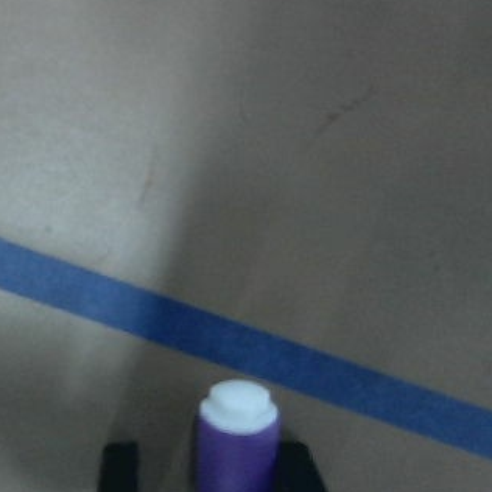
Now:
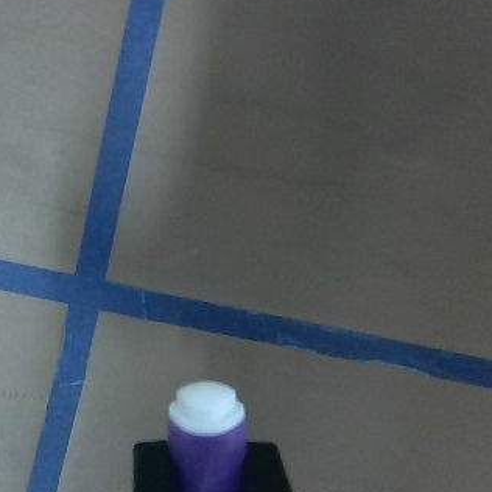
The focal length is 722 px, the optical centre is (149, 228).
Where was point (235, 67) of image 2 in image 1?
out of view
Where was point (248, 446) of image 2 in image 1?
on the gripper
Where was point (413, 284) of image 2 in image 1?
out of view
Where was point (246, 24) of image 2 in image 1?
out of view
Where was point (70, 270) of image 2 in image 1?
out of view
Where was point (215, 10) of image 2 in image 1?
out of view
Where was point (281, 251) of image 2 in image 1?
out of view
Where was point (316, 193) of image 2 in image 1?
out of view
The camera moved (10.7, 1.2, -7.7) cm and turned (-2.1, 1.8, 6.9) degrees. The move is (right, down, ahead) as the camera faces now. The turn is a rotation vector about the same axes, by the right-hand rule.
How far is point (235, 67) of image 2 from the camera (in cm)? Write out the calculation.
Same point in image 1: out of view, so can't triangulate
Depth ≈ 22.3 cm
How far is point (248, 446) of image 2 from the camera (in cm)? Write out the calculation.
Same point in image 1: it moves with the camera, so can't triangulate
Depth ≈ 15.5 cm
